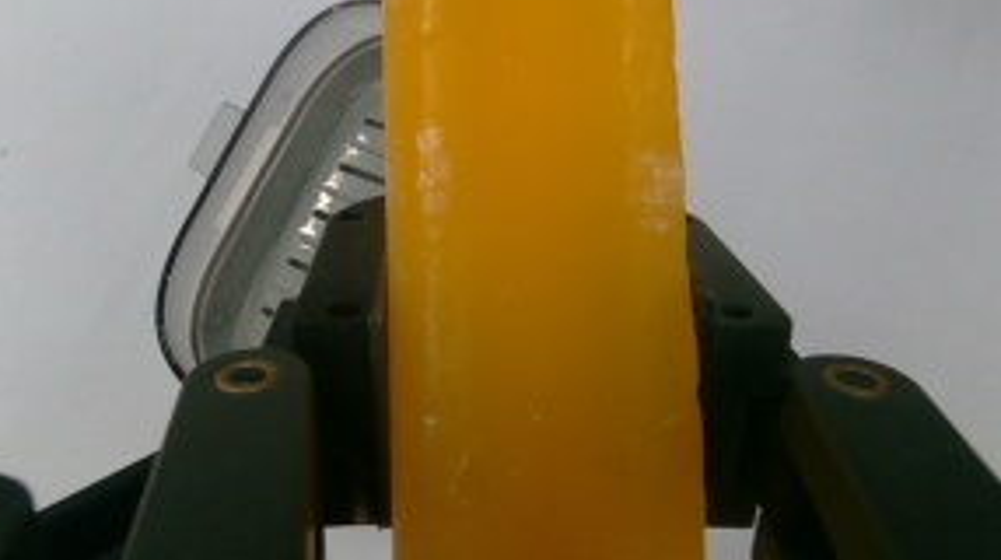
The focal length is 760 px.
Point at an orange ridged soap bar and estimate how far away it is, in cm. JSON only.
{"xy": [547, 498], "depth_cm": 7.8}
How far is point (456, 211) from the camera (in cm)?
8.1
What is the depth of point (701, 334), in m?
0.083
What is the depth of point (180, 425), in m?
0.068
